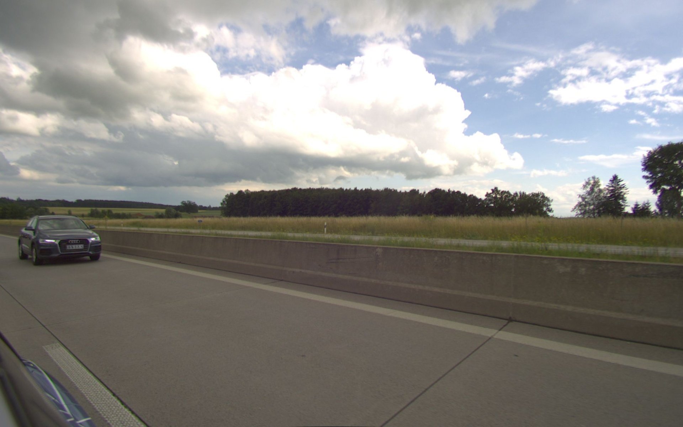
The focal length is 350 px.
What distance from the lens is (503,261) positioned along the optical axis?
514 cm

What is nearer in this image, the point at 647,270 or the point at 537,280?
the point at 647,270

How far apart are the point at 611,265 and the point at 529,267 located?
2.96 feet

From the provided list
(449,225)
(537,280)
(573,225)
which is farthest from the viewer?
(449,225)

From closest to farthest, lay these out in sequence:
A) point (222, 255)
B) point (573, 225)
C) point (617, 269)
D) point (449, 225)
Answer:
point (617, 269) < point (222, 255) < point (573, 225) < point (449, 225)

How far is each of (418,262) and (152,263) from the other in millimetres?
9289

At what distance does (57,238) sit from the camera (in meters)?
14.3

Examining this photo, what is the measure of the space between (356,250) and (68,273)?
828 centimetres

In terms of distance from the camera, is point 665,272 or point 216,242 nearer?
point 665,272

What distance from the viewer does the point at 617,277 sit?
4324 millimetres

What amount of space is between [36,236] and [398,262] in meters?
14.8

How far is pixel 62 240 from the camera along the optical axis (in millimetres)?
14334

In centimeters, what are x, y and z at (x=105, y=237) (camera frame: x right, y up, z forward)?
(-1082, -113, 1664)

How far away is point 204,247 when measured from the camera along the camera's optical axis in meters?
10.6

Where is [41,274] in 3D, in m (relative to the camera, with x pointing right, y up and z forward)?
(-7.89, -1.62, 9.51)

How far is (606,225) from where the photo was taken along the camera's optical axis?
75.0 ft

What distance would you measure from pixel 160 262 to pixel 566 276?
11.3m

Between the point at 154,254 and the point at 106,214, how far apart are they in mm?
6991

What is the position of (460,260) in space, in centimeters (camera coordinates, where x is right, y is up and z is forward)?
(194, -74, 556)

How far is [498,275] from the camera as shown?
513 cm

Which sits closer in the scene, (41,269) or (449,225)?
(41,269)

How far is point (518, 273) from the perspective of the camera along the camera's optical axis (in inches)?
196

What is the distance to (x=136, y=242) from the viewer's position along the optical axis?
1409cm
